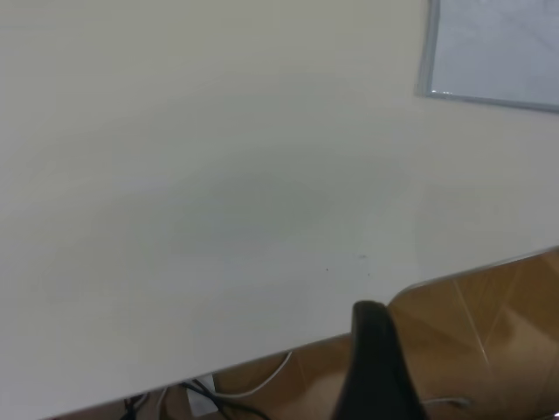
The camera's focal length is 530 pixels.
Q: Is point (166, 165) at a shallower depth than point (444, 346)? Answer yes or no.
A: Yes
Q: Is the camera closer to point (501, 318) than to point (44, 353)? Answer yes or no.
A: No
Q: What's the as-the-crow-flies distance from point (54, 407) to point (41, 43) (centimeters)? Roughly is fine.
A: Roughly 36 cm
